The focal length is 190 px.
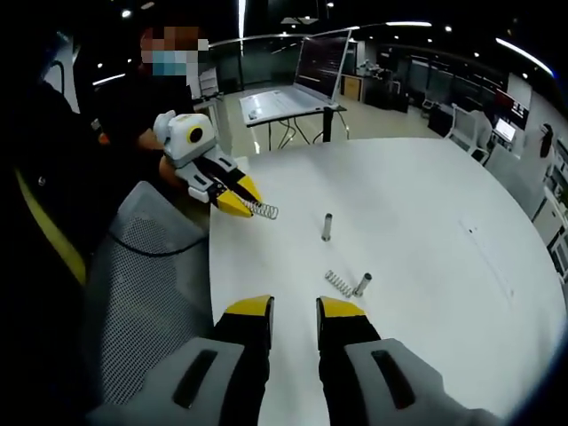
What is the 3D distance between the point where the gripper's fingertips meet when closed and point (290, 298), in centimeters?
15.1

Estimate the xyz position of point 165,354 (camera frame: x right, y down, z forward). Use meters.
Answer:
(-0.165, 0.181, 0.152)

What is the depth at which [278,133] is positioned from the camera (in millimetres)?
2705

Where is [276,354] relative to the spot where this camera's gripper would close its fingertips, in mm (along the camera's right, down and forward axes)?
(-25, 125, 79)

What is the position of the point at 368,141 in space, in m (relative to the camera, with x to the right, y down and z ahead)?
(0.289, -0.282, 0.624)

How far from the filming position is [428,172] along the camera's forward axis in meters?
0.48

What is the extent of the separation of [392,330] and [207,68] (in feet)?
22.33

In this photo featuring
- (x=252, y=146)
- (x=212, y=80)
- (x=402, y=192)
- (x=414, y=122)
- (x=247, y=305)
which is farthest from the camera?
(x=212, y=80)

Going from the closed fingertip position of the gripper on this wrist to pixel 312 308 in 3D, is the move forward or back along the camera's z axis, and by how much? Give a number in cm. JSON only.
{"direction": "forward", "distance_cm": 12.5}

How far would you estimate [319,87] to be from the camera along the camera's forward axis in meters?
0.47

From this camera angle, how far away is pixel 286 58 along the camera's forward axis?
4.10 meters

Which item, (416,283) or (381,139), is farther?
(381,139)

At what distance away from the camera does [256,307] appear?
0.09 meters

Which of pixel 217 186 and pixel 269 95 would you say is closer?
pixel 217 186

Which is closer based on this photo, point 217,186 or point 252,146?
point 217,186

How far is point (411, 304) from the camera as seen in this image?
0.23m

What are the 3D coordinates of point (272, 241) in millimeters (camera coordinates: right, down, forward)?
(-36, 46, 339)

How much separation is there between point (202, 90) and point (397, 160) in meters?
6.41

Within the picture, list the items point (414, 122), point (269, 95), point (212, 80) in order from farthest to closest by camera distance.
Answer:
1. point (212, 80)
2. point (414, 122)
3. point (269, 95)

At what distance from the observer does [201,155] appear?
25.8cm

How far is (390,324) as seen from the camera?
21.8 cm

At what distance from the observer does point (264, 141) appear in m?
2.52

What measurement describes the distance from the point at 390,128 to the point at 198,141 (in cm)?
371.0

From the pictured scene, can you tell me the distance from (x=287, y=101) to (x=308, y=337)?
608 mm

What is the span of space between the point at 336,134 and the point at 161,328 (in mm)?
2923

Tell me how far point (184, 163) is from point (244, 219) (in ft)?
0.58

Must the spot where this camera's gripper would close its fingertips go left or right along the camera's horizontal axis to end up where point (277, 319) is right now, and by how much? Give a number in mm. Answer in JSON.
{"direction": "left", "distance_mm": 25}
